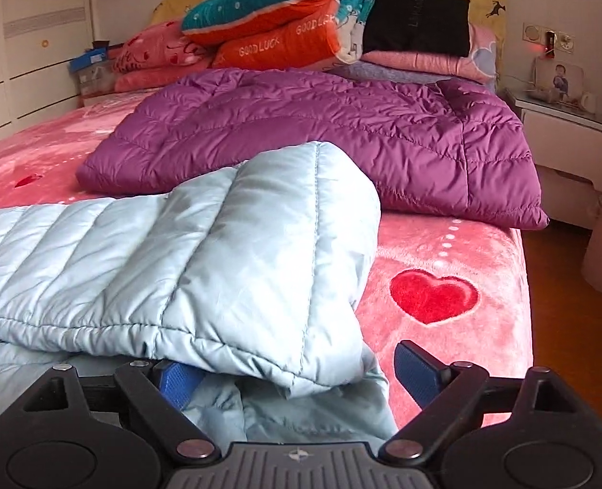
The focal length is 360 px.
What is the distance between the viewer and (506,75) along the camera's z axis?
1.24 metres

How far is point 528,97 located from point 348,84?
3.535 feet

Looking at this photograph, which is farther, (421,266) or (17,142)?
(17,142)

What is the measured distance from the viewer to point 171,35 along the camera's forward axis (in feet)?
4.22

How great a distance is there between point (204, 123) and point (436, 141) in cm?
24.0

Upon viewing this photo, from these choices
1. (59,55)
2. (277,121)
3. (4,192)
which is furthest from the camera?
(59,55)

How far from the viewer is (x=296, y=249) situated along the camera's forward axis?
13.5 cm

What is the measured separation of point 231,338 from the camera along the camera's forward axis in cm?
10.6

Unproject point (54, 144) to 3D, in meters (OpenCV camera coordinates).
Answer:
(-0.559, -0.236, 0.652)

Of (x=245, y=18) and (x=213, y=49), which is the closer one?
(x=245, y=18)

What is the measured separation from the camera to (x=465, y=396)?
0.07 metres

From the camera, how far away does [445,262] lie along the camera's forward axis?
254 mm

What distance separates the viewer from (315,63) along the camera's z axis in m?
1.06

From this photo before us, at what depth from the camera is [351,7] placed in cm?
105.1

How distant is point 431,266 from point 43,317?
9.71 inches

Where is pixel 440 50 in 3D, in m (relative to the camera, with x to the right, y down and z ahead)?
(0.448, -0.643, 0.988)

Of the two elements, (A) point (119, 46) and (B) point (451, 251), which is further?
(A) point (119, 46)

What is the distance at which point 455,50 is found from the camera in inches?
38.24

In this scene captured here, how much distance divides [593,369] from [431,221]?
0.76 metres

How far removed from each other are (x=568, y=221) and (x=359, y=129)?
120.0 cm

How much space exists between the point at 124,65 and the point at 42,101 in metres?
1.07

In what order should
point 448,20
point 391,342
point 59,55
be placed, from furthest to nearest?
point 59,55
point 448,20
point 391,342

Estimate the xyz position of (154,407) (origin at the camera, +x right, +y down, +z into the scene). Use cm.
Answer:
(-3.2, 3.5, 6.8)
